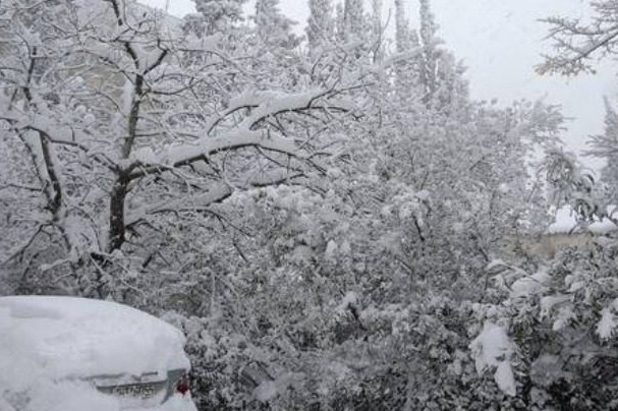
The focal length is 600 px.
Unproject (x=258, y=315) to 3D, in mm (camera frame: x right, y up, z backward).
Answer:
(-638, -1384, -7470)

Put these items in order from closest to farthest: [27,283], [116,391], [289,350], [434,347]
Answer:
[116,391] → [434,347] → [289,350] → [27,283]

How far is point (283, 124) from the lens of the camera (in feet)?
34.8

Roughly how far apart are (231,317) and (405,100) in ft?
15.3

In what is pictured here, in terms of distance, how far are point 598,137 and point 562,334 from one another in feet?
13.0

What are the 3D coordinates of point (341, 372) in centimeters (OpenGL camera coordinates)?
(34, -177, -631)

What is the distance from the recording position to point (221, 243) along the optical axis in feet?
28.4

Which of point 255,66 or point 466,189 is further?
point 255,66

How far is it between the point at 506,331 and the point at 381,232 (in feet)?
6.68

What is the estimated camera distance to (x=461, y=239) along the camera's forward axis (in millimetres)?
6521

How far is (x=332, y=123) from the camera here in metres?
9.78

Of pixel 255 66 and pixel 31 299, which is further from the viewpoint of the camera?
pixel 255 66

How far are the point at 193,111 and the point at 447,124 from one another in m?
4.56

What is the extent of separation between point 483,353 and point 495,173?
3.08 metres

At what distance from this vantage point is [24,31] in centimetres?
855

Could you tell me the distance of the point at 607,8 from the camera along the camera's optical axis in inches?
300

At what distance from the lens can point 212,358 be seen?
25.2ft

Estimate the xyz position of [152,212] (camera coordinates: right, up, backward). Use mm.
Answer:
(-2571, -109, -9779)

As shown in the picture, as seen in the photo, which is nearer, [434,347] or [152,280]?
[434,347]

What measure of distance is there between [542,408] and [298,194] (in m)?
3.33

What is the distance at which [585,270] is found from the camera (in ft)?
16.6

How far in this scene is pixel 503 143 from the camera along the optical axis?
8328mm

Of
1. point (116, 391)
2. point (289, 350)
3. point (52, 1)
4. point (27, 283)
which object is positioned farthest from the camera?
point (27, 283)
